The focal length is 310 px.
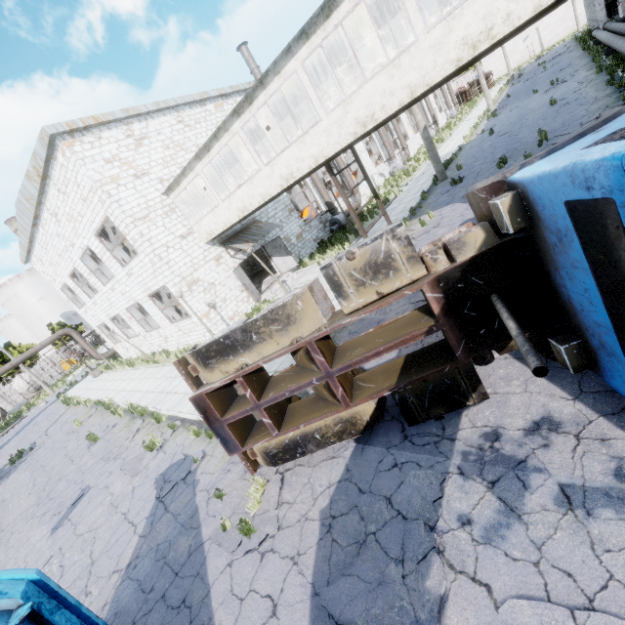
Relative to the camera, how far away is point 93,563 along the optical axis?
7.06 m

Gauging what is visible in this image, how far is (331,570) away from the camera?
418cm

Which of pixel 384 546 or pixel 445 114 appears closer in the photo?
pixel 384 546

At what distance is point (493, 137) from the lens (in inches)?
838

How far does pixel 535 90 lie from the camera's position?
2636 centimetres

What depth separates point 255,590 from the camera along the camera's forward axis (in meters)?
4.53

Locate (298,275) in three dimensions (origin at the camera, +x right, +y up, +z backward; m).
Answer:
(-0.87, 2.24, -19.16)

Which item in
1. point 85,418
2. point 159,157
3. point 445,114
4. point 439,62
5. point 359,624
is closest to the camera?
point 359,624

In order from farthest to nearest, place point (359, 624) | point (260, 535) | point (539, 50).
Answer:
point (539, 50) > point (260, 535) > point (359, 624)

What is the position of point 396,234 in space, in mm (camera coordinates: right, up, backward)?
(1212, 1114, -4484)

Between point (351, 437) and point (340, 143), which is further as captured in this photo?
point (340, 143)

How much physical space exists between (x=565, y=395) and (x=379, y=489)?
2999 mm

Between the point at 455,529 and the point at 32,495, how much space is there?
16806 millimetres

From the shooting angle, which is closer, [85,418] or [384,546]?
[384,546]

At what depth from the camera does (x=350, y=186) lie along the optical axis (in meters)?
25.5

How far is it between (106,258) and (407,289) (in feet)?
60.6

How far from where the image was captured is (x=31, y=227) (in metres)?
19.6

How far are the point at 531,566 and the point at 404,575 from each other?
53.4 inches

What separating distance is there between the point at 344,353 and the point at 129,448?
10.3m

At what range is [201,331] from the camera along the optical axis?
17.1m

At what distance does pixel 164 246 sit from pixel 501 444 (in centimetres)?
1534

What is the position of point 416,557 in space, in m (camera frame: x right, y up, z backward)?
(1.25, -2.95, -3.76)

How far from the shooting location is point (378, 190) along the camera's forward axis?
1059 inches
